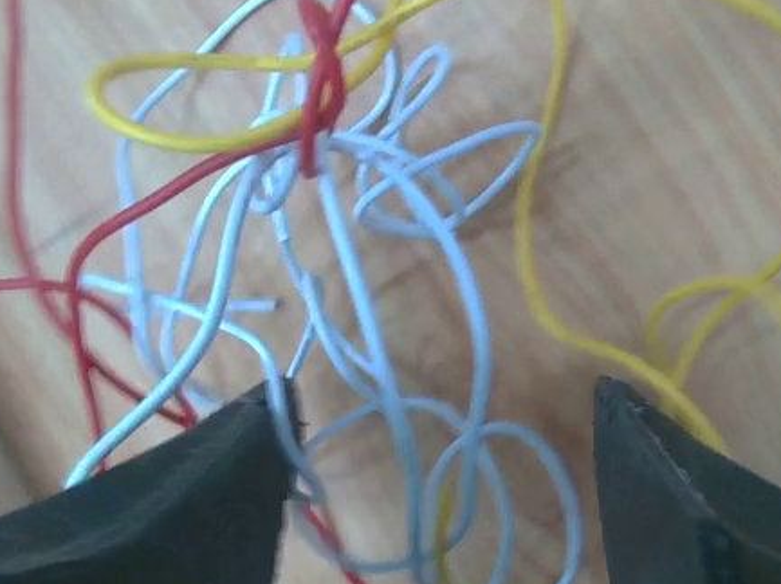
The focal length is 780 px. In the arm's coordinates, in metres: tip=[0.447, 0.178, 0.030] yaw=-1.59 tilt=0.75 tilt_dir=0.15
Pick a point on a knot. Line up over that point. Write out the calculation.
Knot: at (320, 114)
Going straight down, the gripper lands at: (447, 388)
Error right in the image ≈ -0.014 m
Error up in the image ≈ 0.053 m
Image right, in the arm's axes = (cos(yaw), sin(yaw)) = (cos(-1.59), sin(-1.59)) = (-0.019, -1.000)
Image up, in the arm's axes = (-sin(yaw), cos(yaw)) = (1.000, -0.019)
Move = error right × image right + error up × image up = -0.014 × (-0.019, -1.000) + 0.053 × (1.000, -0.019) = (0.053, 0.013) m
Goal = tip + move = (0.447, 0.178) + (0.053, 0.013) = (0.500, 0.191) m
Length of the move = √(0.053² + 0.013²) = 0.055 m
Already lined up (within 0.02 m)? 0.055 ≥ 0.02, so no
